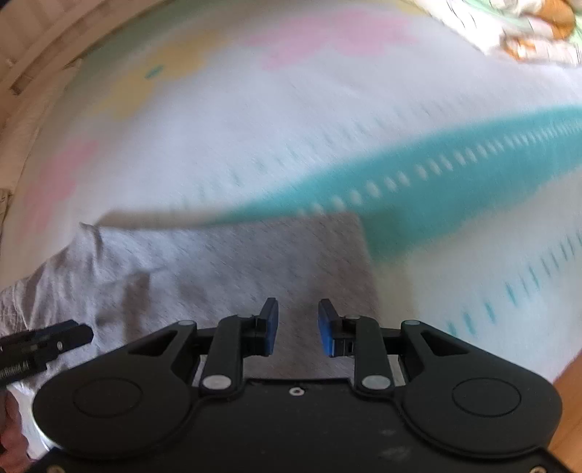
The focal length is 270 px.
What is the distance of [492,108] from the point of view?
0.930ft

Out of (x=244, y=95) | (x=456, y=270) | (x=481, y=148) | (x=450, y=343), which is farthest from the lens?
(x=244, y=95)

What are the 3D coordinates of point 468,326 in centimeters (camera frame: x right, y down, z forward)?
(14.4, 7.0, 18.9)

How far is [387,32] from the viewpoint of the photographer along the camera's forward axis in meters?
0.378

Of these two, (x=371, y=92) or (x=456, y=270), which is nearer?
(x=456, y=270)

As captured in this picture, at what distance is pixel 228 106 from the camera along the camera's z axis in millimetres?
328

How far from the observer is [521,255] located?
20.1cm

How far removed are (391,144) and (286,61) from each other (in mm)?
232

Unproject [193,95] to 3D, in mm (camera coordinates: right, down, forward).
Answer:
(-168, -237, 361)

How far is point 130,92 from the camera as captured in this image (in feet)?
1.398

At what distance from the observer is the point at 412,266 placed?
218mm

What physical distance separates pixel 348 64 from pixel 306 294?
0.344m

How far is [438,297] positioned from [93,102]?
80.5cm

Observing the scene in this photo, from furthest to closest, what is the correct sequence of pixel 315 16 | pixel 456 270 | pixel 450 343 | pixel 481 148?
pixel 315 16, pixel 481 148, pixel 456 270, pixel 450 343

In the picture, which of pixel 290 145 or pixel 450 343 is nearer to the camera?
pixel 450 343

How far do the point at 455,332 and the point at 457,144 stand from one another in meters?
0.214

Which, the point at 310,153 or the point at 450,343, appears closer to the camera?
the point at 450,343

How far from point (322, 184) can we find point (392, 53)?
30.0cm

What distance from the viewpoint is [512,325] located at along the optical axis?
0.181m

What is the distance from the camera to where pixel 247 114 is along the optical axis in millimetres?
316

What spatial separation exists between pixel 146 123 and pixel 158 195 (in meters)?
0.179

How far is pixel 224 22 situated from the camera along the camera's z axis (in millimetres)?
476

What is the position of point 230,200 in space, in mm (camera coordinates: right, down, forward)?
(-71, -45, 272)
